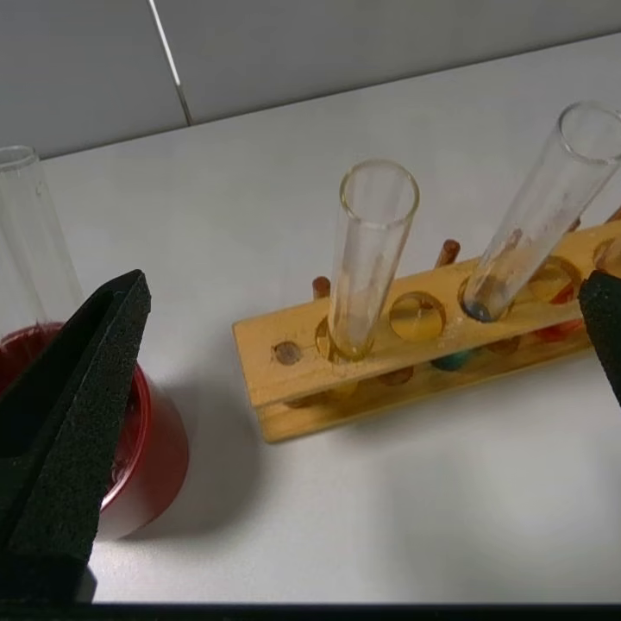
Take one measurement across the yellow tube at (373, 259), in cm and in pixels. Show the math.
Real size ≈ 1.8 cm
Edge pixels: (335, 256), (399, 262)
Apparent size = sqrt((399 - 335)^2 + (262 - 256)^2) = 64 px
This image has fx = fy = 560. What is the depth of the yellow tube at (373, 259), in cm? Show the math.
Depth = focal length * real size / apparent size = 560 * 1.8 / 64 = 15.8 cm
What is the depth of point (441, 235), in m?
0.336
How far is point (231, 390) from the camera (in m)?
0.300
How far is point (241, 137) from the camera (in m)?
0.369
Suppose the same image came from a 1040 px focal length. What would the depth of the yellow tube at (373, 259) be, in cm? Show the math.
Depth = focal length * real size / apparent size = 1040 * 1.8 / 64 = 29.2 cm
